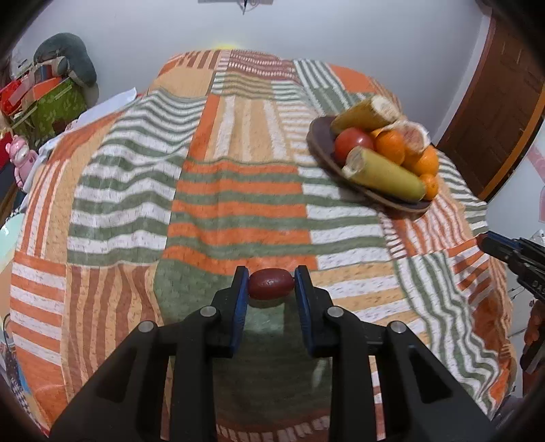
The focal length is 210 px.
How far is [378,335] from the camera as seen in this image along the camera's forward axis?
0.07m

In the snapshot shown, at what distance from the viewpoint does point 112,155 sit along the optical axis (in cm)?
15.9

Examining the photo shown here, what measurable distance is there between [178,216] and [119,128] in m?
0.15

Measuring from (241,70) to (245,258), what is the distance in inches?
16.12

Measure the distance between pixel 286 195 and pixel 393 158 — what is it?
0.401 ft

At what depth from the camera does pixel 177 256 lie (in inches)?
5.07

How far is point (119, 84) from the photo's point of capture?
2.799 ft

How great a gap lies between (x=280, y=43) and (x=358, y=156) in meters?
1.24

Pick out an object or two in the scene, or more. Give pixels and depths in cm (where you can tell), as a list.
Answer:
- wooden door (493,112)
- patchwork bedspread (238,190): 18.2 cm
- tomato (352,141): 19.8 cm
- dark red oval fruit (270,288): 11.3 cm

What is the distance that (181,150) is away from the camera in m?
0.19

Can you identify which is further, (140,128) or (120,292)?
(140,128)

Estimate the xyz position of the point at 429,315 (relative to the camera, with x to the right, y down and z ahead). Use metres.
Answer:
(0.137, 0.084, 0.131)

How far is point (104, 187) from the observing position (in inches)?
5.80

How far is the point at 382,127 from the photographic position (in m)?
0.18

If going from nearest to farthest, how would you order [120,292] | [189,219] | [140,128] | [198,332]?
[198,332]
[120,292]
[189,219]
[140,128]

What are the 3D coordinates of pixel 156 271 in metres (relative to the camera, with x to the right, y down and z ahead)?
(-0.071, 0.032, 0.112)

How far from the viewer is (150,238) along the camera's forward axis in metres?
0.13
